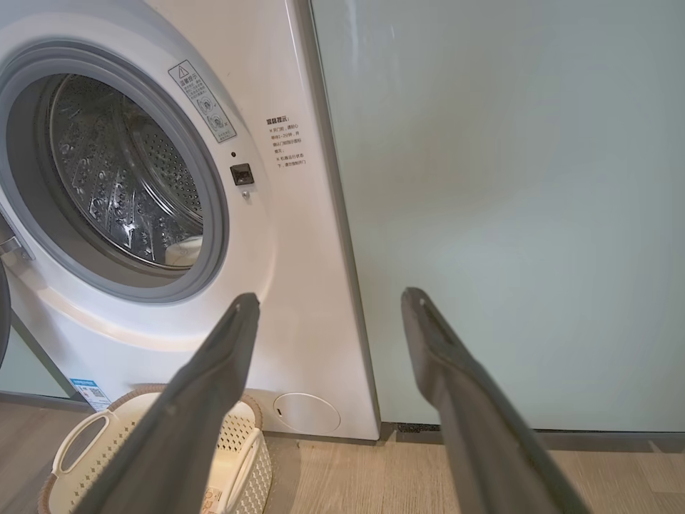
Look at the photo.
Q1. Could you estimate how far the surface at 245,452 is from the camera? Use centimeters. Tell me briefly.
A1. The z-distance from the camera to the surface at 245,452 is 44.7cm.

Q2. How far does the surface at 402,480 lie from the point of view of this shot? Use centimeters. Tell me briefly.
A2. The surface at 402,480 sits 54.4cm from the camera.

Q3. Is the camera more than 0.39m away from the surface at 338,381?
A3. Yes

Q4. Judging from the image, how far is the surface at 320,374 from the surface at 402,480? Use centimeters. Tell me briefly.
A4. The distance separating the surface at 320,374 and the surface at 402,480 is roughly 22.1cm.

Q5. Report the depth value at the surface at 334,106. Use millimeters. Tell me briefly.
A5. From the lens, the surface at 334,106 is about 314mm away.

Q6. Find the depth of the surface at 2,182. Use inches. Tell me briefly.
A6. Seen from the camera, the surface at 2,182 lies at a depth of 17.5in.

